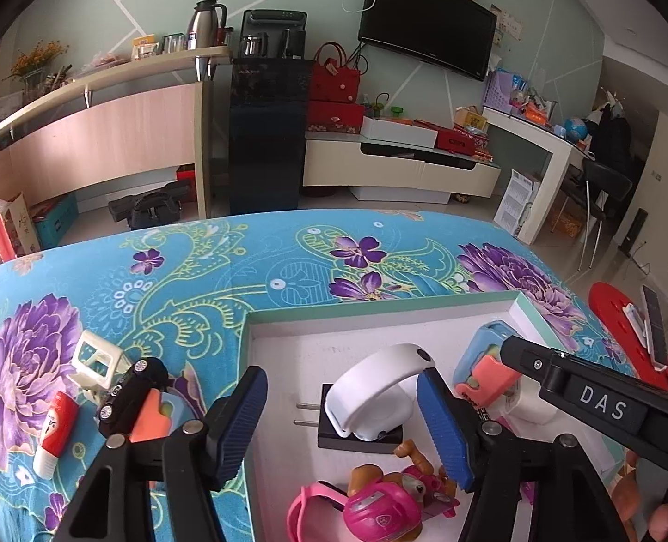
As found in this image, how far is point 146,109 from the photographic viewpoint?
0.91m

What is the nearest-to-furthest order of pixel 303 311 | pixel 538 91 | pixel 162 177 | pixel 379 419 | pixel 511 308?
pixel 379 419 → pixel 303 311 → pixel 511 308 → pixel 162 177 → pixel 538 91

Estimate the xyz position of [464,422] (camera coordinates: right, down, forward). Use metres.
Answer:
(0.040, 0.046, 0.071)

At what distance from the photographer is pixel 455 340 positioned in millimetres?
244

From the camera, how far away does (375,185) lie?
1.41m

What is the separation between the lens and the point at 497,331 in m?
0.17

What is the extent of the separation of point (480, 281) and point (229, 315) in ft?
0.96

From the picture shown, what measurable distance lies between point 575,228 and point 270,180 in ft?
8.75

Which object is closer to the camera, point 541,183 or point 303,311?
point 303,311

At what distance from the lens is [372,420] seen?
13.5cm

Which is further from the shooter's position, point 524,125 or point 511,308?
point 524,125

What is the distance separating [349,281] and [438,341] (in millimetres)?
108

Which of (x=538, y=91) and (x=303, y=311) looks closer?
(x=303, y=311)

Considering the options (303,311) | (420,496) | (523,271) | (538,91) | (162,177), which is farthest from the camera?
(538,91)

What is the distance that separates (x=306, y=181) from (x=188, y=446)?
1.32 meters

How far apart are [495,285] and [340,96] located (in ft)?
4.28

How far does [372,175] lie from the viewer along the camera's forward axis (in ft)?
4.49

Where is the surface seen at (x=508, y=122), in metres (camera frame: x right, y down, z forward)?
(1.148, -1.033, 1.451)

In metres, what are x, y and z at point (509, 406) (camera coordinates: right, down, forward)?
(0.143, 0.107, 0.178)

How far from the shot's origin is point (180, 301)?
0.785ft

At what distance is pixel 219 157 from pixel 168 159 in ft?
0.90

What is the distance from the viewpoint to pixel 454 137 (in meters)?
1.48

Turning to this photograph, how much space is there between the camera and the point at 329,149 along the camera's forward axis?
1213mm
